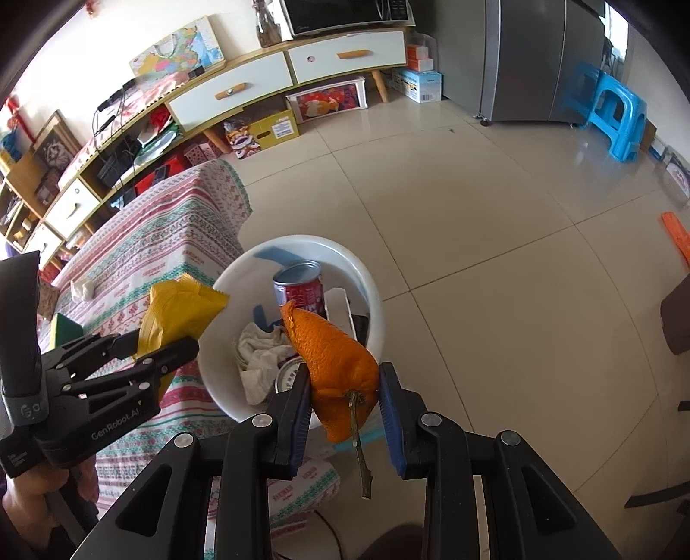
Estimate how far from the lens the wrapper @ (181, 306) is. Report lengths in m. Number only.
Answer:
0.166
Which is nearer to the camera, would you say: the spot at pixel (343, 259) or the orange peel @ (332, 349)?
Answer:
orange peel @ (332, 349)
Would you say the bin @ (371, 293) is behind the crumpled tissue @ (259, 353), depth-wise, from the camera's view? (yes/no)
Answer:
no
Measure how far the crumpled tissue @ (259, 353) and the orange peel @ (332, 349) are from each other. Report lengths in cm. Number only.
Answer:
17.7
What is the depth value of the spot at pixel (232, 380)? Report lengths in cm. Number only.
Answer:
24.4
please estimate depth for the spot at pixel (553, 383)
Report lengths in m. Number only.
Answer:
0.413
